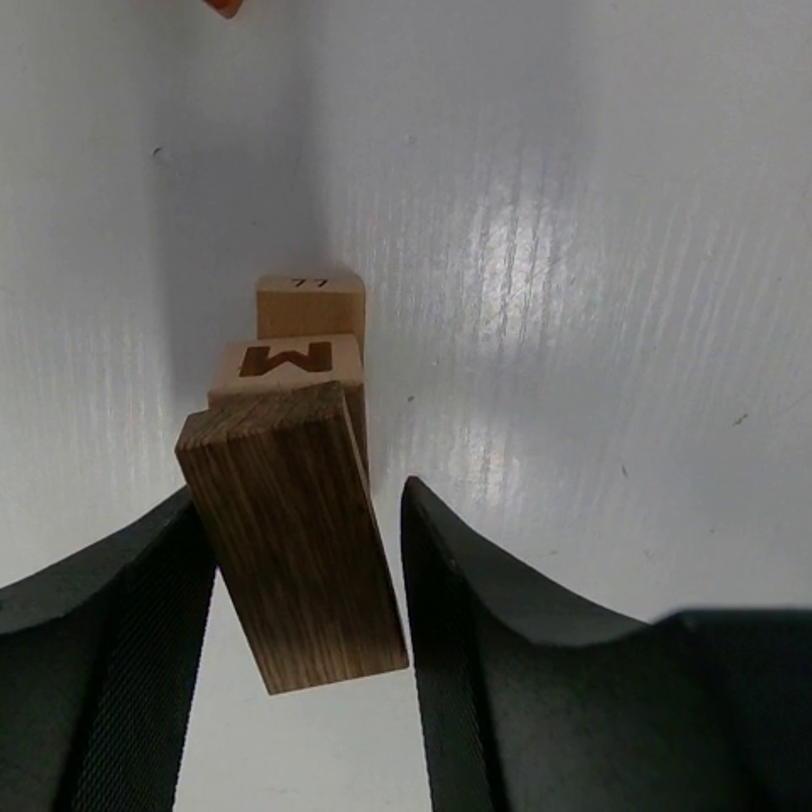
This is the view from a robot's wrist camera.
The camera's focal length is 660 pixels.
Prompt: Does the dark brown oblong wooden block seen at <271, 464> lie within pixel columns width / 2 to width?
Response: No.

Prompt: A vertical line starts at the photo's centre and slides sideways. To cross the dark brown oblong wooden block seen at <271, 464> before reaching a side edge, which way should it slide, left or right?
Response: Left.

